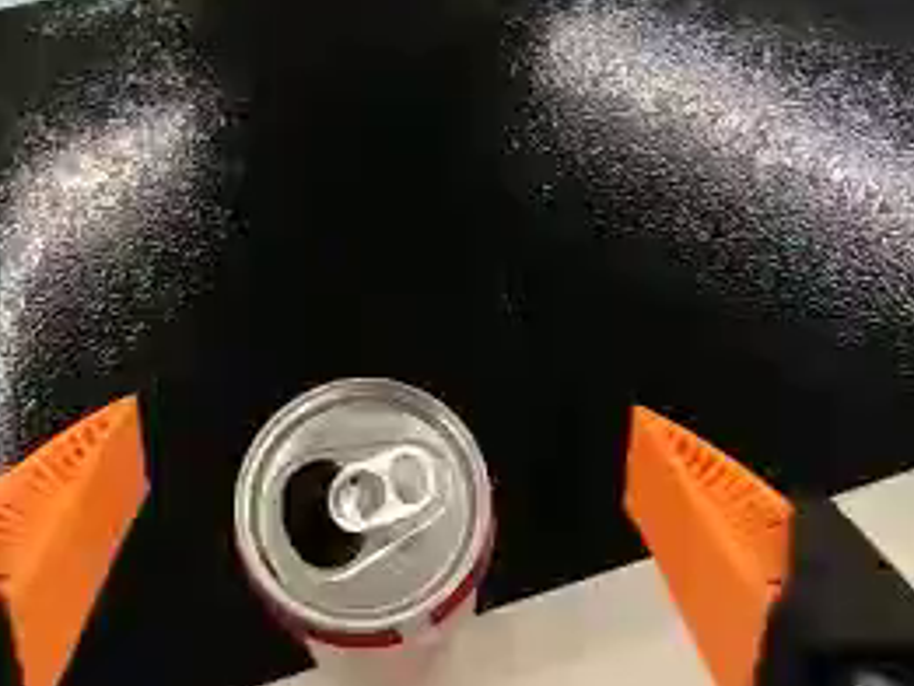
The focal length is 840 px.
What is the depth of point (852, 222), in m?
0.34
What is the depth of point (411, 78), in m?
0.39
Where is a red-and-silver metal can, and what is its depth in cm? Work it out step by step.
Location: (365, 498)
Opposite edges: (271, 423), (461, 613)
Apparent size = √((461 − 271)² + (613 − 423)²) = 269 px
True size ≈ 6.1 cm
Distance = focal length × true size / apparent size = 840 × 6.1 / 269 = 19.0 cm
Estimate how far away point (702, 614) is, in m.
0.15
